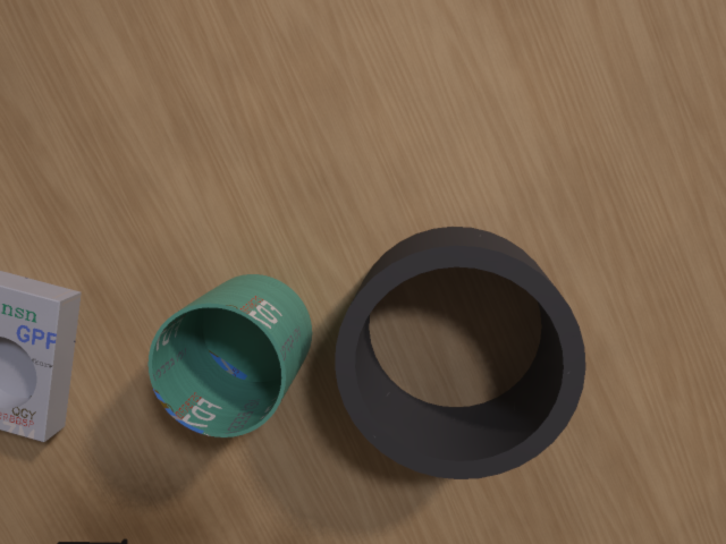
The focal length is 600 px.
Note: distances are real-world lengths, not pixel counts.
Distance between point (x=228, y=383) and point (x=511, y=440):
127 millimeters
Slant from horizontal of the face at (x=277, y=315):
90 deg
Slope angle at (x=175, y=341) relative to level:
90 deg
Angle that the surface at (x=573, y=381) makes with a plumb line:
90 deg
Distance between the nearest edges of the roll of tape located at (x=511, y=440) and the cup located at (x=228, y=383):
18 millimeters
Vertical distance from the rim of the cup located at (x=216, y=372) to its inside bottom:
50 millimeters
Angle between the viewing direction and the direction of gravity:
14 deg
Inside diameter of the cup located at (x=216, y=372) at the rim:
51 millimeters
